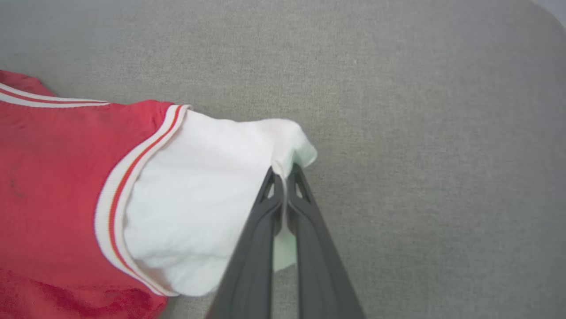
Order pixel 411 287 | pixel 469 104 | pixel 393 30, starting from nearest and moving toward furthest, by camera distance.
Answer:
pixel 411 287 < pixel 469 104 < pixel 393 30

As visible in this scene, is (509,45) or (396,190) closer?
(396,190)

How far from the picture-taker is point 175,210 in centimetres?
13.0

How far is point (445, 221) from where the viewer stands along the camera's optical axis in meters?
0.165

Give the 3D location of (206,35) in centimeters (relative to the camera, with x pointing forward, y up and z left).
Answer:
(22.9, 13.1, 8.1)

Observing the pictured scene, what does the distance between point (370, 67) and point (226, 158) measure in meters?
0.162

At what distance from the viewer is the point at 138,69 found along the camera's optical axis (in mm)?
219

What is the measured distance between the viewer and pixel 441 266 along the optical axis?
15.7 cm

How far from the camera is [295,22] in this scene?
9.02 inches

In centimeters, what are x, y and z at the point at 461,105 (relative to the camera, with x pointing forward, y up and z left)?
(19.0, 4.7, -16.3)

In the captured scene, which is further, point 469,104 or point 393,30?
point 393,30

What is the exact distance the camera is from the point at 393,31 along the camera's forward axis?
21.8 cm

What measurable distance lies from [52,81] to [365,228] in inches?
13.79

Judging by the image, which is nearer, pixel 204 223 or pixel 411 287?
pixel 204 223

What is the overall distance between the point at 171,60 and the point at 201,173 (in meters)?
0.151

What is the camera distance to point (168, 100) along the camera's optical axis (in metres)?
0.204

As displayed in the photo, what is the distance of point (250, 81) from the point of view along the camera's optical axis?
20.6 cm

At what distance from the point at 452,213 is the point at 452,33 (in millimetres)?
186

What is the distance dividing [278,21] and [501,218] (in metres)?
0.273

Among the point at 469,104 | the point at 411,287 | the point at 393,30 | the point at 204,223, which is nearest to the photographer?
the point at 204,223

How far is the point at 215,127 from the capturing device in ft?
0.494

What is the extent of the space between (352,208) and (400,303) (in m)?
0.076

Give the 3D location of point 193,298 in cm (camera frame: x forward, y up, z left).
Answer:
(15.8, -10.5, 6.7)
